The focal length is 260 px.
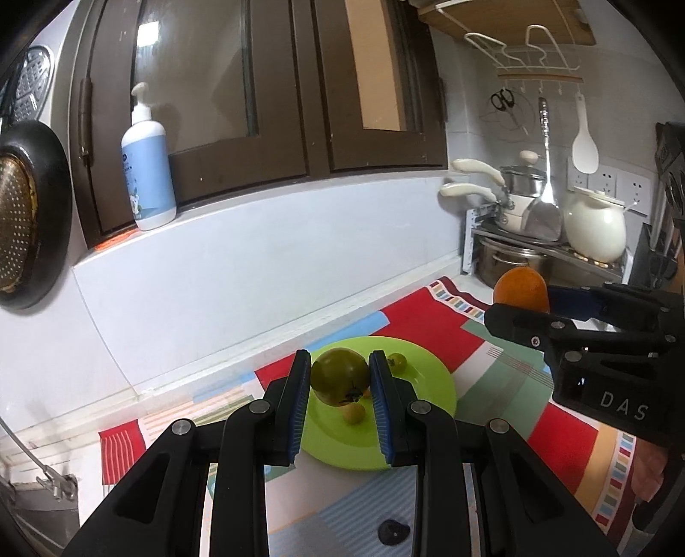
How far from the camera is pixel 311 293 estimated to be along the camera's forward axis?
398 millimetres

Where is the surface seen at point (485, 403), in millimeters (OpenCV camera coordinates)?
(187, 145, 278)

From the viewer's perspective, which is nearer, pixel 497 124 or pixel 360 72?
pixel 360 72

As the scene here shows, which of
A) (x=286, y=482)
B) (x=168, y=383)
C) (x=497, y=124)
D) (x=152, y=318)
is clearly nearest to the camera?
(x=286, y=482)

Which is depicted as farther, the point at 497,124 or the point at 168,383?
the point at 497,124

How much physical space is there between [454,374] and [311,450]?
0.219m

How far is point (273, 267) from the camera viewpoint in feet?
1.141

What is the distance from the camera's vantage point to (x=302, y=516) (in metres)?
0.184

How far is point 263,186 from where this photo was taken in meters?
0.362

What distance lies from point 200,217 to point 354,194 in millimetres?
225

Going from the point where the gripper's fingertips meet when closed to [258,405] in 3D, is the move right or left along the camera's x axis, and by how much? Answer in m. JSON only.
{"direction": "left", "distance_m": 0.025}

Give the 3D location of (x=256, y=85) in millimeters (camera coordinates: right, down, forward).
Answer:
(-125, -309, 291)

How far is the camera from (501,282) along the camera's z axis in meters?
0.129

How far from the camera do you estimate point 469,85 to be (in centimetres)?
43.8

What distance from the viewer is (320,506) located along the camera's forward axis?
0.639 ft

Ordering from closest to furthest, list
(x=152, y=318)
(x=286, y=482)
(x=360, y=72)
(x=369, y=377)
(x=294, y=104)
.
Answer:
(x=369, y=377) → (x=286, y=482) → (x=152, y=318) → (x=294, y=104) → (x=360, y=72)

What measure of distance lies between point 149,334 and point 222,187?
22.7 centimetres

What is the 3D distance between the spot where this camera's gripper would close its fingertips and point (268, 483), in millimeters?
206

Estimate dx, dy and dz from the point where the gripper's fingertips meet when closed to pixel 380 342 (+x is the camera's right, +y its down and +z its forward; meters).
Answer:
(0.062, 0.044, 0.260)

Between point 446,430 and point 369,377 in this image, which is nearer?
point 446,430

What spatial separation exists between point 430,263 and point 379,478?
0.445 metres

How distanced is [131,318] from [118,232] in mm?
120

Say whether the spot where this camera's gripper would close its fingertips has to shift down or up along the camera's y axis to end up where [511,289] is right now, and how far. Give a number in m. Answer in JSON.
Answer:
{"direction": "up", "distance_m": 0.035}

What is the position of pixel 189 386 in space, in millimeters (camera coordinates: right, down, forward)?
(-211, 135, 310)

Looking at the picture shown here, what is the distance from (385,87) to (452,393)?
0.563 meters

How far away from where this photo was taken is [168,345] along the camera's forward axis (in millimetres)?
292

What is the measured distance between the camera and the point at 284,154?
36.1 centimetres
